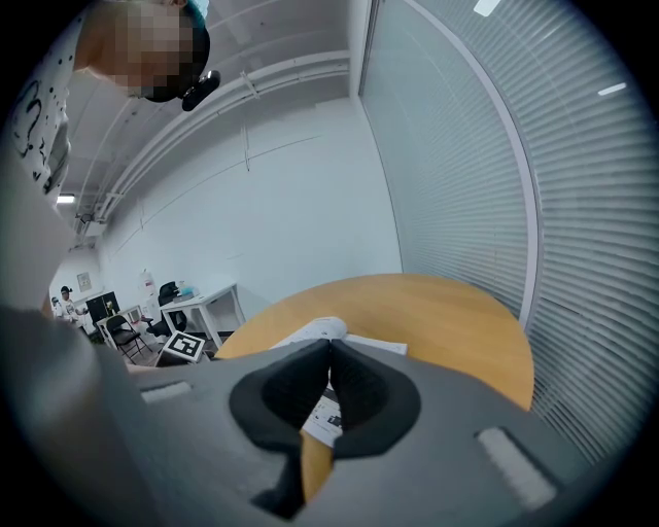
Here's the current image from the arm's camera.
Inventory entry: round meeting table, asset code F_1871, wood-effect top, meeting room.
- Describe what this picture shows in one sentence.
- A fisheye view from a gripper shows a rounded wooden-topped table with papers on it in a white-walled room, with blinds on the right, a person leaning in at the upper left, and desks and chairs in the background.
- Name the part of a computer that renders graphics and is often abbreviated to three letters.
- The GPU (graphics processing unit)
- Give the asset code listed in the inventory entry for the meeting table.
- The asset code listed for the meeting table is F_1871.
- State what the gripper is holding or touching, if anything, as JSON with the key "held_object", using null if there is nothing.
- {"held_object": null}
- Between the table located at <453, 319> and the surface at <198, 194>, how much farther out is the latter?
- 125 cm
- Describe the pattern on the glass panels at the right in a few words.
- Horizontal slatted stripes
